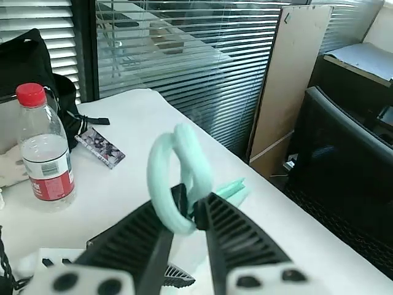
| the spot at pixel (351, 65) minus the small card at (100, 148) depth (m) | 0.859 |
| farther from lens, the spot at pixel (66, 179) or the spot at pixel (357, 206) | spot at pixel (357, 206) |
| the spot at pixel (60, 158) camera distance (m) | 0.417 |
| the spot at pixel (268, 21) depth estimate (m) | 1.096 |
| camera depth of the spot at pixel (243, 58) (m) | 1.127 |
| the spot at pixel (357, 206) / the small card at (100, 148) distance (m) | 0.583 |
